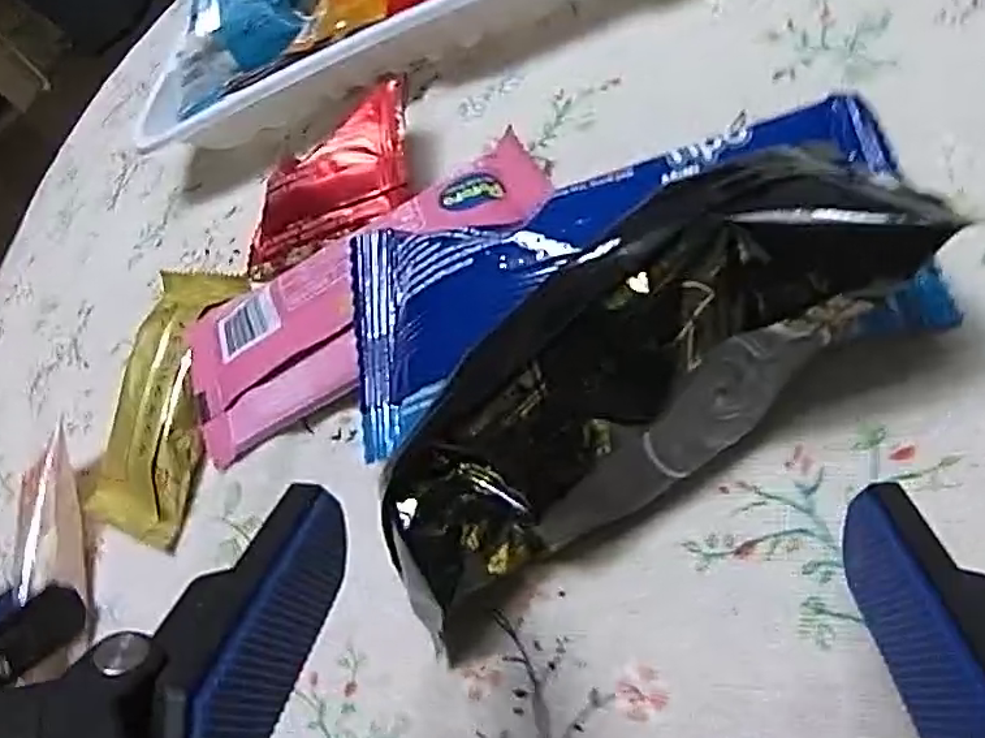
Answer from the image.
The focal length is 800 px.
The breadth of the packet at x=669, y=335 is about 0.044 metres.
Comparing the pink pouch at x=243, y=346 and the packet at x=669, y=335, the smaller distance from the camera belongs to the packet.
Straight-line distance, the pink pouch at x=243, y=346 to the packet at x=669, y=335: 0.133 metres.
